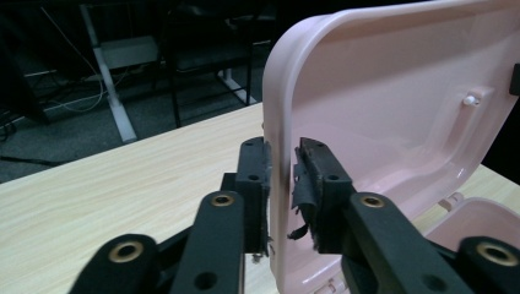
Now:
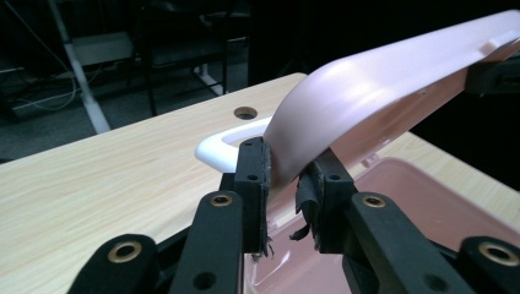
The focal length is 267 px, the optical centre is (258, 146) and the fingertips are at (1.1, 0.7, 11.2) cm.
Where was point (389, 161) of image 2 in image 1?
[477, 203]
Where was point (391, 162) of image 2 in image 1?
[477, 204]
